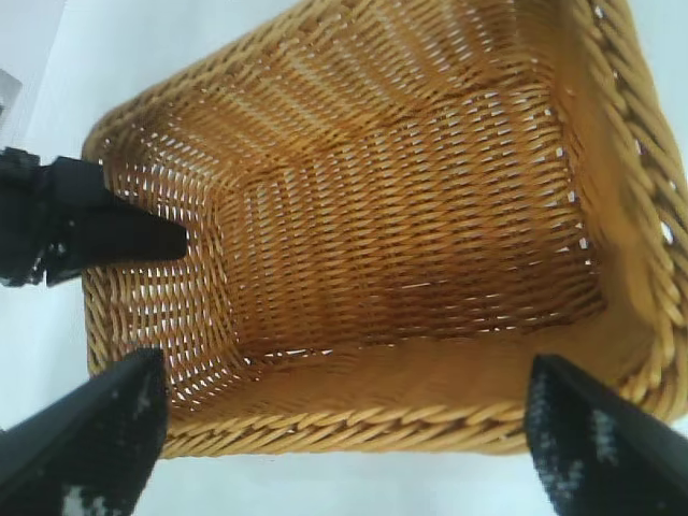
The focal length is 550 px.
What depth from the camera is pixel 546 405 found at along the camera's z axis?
4.39 inches

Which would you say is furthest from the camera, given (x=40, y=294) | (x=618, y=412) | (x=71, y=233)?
(x=40, y=294)

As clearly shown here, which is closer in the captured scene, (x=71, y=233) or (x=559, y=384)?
(x=559, y=384)

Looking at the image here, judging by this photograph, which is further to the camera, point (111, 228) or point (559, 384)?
point (111, 228)

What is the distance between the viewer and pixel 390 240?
31.2 centimetres

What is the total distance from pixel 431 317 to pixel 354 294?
0.165 feet

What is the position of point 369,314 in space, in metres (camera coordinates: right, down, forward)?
(0.012, 0.039, 0.313)

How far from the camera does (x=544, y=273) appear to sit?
0.868 ft

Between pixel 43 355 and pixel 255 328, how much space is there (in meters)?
0.272

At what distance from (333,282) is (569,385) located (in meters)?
0.232

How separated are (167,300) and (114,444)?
24.0 cm

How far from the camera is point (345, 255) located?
0.327 metres

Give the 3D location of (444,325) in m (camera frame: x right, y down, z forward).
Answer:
(0.050, 0.042, 0.288)

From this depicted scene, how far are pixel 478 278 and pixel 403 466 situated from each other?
0.110m

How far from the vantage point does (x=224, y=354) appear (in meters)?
0.342

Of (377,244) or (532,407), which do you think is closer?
(532,407)

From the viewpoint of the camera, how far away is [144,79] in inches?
20.11

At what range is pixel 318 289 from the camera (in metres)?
0.333

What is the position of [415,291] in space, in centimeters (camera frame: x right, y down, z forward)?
(3.7, 2.5, 30.0)

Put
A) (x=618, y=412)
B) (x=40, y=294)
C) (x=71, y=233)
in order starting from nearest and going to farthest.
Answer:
(x=618, y=412) < (x=71, y=233) < (x=40, y=294)

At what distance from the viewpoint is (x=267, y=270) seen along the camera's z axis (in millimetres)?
354

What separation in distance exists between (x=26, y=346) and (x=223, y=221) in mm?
294

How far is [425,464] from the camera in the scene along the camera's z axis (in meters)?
0.293
